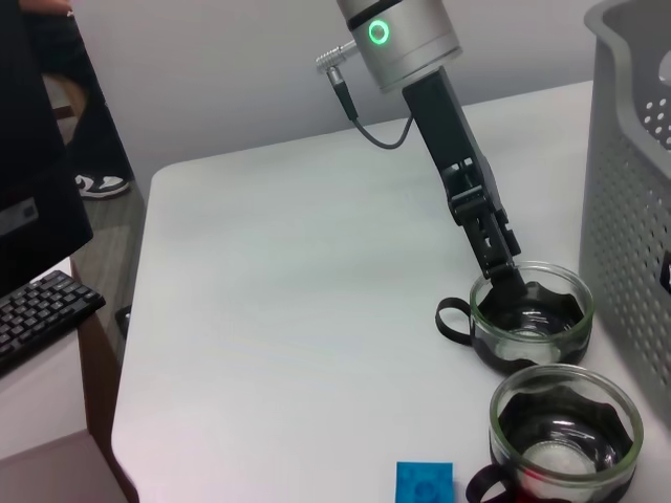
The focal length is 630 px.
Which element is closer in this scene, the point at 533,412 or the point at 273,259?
the point at 533,412

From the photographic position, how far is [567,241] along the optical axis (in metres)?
0.517

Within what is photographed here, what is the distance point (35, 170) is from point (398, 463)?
0.556 meters

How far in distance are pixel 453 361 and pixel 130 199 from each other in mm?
1773

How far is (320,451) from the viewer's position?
391 millimetres

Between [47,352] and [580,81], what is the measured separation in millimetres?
732

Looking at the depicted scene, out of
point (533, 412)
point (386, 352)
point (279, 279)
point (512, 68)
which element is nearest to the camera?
point (533, 412)

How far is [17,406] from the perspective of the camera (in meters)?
0.727

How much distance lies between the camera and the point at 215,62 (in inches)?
28.31

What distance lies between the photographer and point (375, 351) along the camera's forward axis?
17.72 inches

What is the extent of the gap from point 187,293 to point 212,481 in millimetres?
186

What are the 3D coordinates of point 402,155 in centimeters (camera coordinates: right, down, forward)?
(6.3, -10.4, 66.2)

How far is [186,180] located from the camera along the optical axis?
681 millimetres

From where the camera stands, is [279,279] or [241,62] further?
[241,62]

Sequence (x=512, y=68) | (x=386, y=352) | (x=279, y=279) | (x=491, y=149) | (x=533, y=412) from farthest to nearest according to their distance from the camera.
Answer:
(x=512, y=68) → (x=491, y=149) → (x=279, y=279) → (x=386, y=352) → (x=533, y=412)

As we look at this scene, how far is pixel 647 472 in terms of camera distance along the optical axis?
35.4 centimetres

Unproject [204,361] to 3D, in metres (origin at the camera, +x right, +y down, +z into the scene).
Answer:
(-0.100, 0.077, 0.464)

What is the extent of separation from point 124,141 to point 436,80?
510 millimetres

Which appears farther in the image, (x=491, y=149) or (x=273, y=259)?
(x=491, y=149)

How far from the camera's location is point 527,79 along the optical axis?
0.768 metres

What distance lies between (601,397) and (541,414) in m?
0.036

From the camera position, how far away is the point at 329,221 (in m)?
0.584

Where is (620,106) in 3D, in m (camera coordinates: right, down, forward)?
(0.154, -0.082, 0.354)
